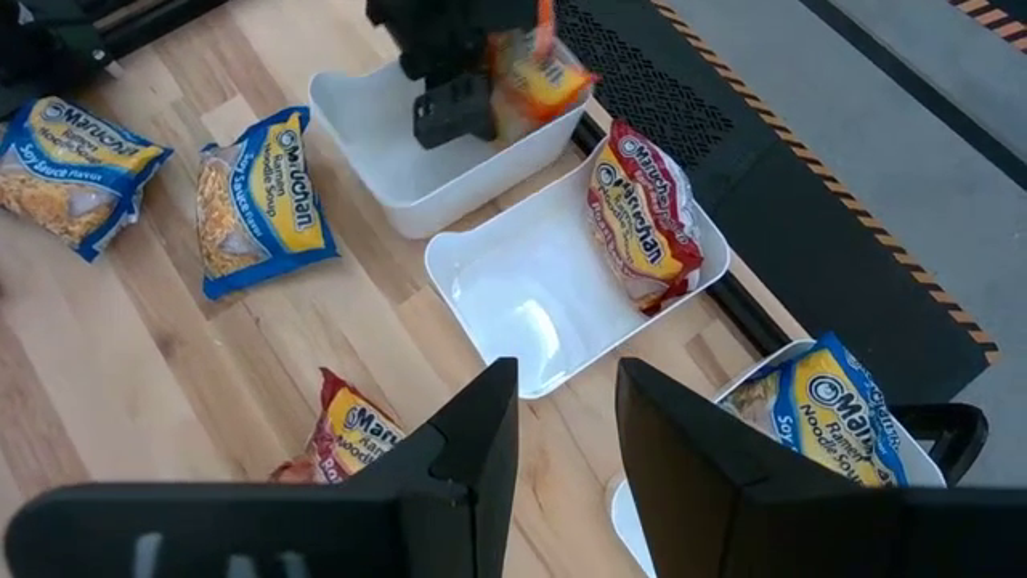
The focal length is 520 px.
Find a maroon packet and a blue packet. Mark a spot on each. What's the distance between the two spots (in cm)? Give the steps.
Maroon packet: at (644, 225), depth ~ 36.7 cm
Blue packet: at (835, 421), depth ~ 32.4 cm
Offset in the image plane ~ 17.1 cm
Depth offset = 36.7 - 32.4 = 4.3 cm
Distance = sqrt(offset in the image plane**2 + depth offset**2) = sqrt(17.1**2 + 4.3**2) = 17.6 cm
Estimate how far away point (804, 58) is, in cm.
147.8
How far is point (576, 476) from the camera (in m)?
0.402
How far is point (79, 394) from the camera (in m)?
0.413
